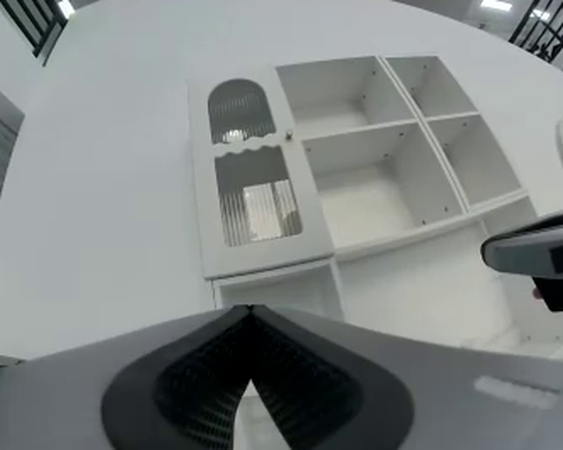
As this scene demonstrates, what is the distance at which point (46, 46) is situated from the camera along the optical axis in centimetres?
114.7

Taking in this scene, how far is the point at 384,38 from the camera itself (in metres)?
1.149

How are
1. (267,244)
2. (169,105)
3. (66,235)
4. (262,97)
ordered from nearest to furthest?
1. (267,244)
2. (262,97)
3. (66,235)
4. (169,105)

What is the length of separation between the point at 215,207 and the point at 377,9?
5.489 feet

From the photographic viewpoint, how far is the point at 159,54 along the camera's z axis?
3.481ft

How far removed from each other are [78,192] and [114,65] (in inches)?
30.95

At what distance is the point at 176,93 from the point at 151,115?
6.14 inches

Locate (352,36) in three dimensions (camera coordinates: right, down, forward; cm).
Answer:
(41.0, -98.7, 113.7)

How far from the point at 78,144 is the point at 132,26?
0.958m

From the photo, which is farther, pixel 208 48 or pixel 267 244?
pixel 208 48

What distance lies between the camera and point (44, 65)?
108.9 centimetres

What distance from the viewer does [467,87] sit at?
1074 mm

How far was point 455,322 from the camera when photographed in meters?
0.781

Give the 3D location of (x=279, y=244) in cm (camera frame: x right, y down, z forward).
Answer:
(-0.3, 4.3, 56.4)

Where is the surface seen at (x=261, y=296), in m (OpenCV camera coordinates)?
(-0.058, 0.217, 0.764)

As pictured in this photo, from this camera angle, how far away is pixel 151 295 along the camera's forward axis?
748 millimetres

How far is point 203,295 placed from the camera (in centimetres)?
75.8

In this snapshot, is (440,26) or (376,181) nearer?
(376,181)

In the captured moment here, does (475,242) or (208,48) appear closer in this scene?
(475,242)

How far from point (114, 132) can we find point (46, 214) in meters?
0.459

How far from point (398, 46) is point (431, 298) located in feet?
4.051

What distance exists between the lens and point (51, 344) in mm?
672

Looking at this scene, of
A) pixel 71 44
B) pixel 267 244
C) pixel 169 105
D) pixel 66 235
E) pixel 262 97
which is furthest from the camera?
pixel 71 44
